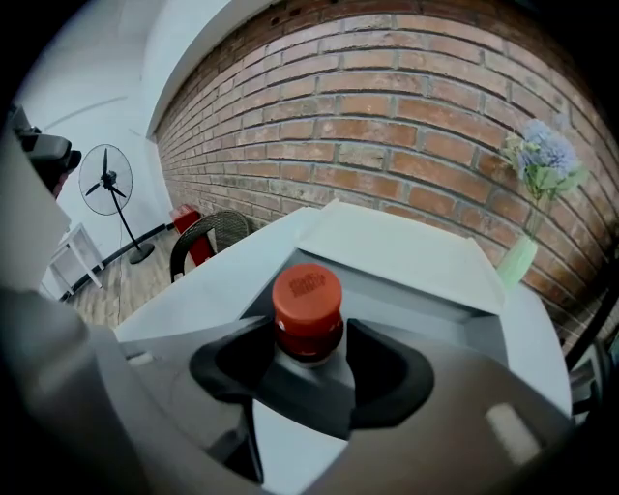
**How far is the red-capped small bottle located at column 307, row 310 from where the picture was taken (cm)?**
7 cm.

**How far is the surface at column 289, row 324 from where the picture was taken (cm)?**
7 cm.

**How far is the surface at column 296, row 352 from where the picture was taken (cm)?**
9 cm.

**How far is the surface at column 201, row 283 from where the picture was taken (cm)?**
20 cm.

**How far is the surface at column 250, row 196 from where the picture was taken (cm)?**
59 cm.

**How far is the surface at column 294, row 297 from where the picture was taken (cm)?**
8 cm.

